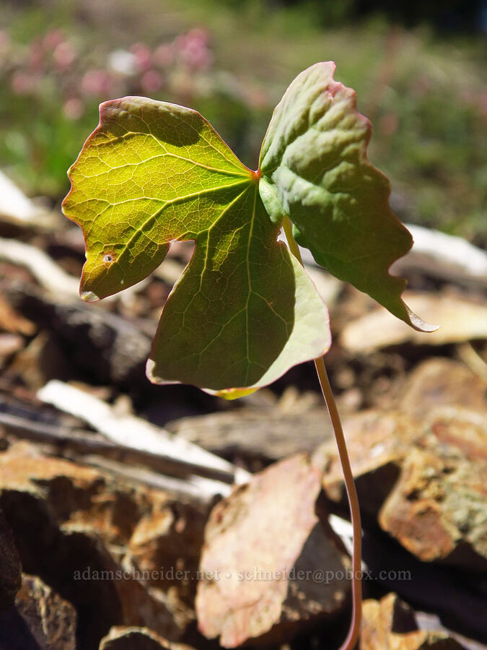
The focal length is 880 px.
What's the length of the vector from the green foliage located at (x=236, y=230) to the blurred pink blossom located at (x=194, y=49)? Measure in cm. Return JSON. Answer: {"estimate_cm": 39.1}
Which would the camera see as farther away: the green foliage located at (x=236, y=230) or the blurred pink blossom located at (x=194, y=49)? Return JSON. Answer: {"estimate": "blurred pink blossom"}
width of the green foliage located at (x=236, y=230)? Measure in cm. Return JSON. Answer: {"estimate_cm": 4.9}
Width across the blurred pink blossom located at (x=194, y=49), please. Measure in cm. Return JSON. Answer: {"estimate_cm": 2.2}
